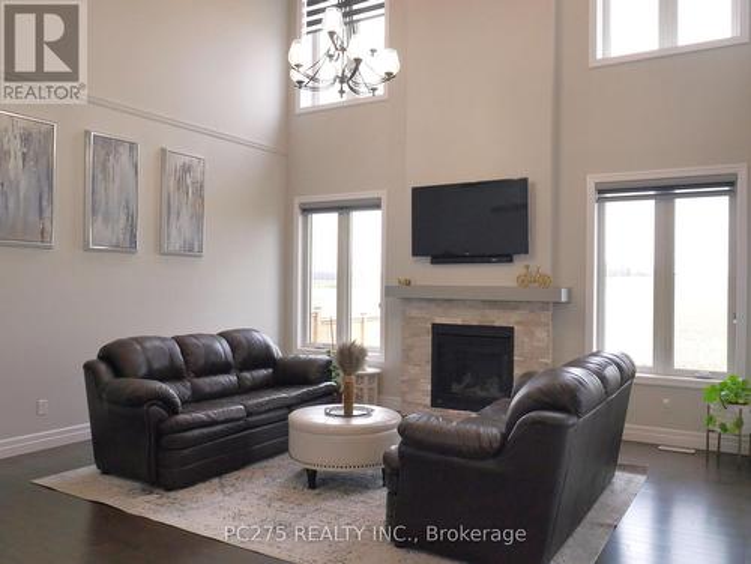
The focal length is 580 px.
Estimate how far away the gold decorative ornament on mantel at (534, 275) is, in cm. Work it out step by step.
Opposite edges: (516, 278), (552, 279)
Actual size: about 36.3 cm
Apparent size = sqrt((552 - 516)^2 + (279 - 278)^2) = 36 px
Depth = focal length * actual size / apparent size = 580 * 36.3 / 36 = 584.8 cm
